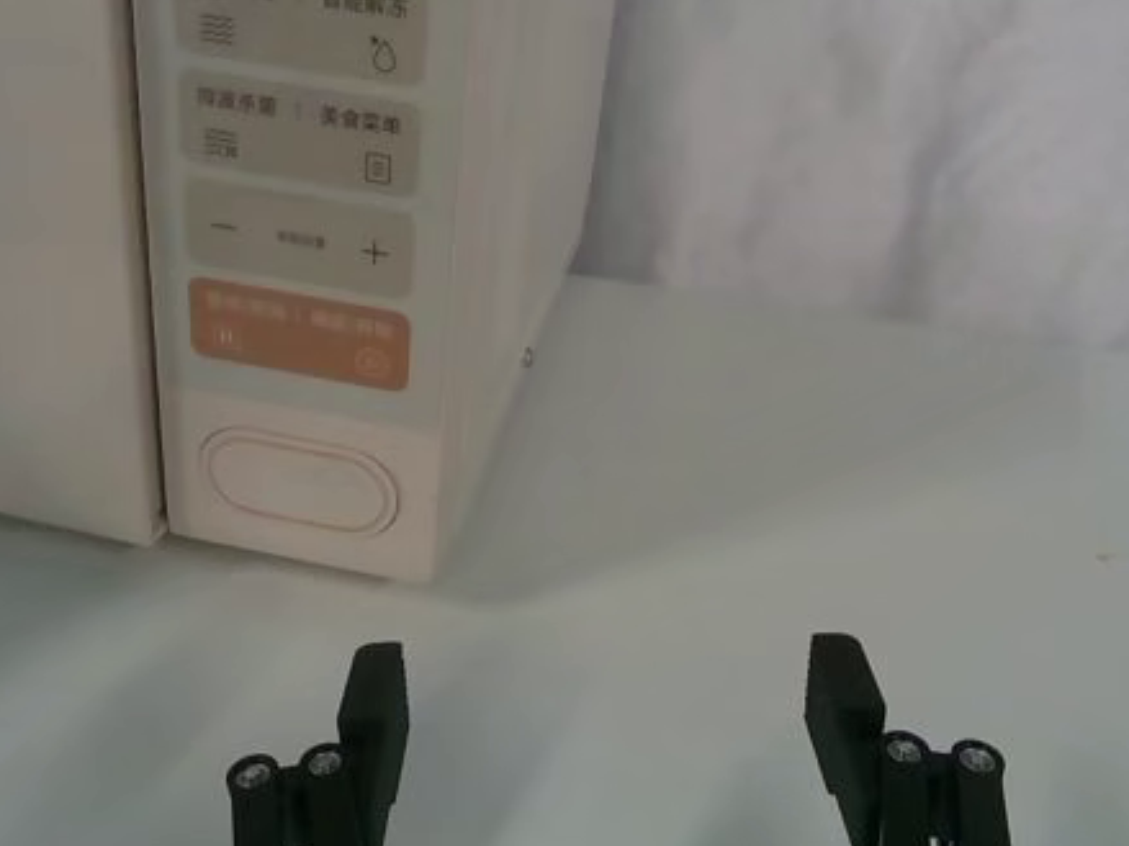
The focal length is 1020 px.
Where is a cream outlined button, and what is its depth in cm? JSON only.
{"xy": [291, 479], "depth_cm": 27.9}
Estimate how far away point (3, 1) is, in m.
0.233
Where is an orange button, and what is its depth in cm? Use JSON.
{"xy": [297, 335], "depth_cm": 25.8}
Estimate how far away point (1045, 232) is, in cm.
58.1
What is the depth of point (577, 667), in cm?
28.8
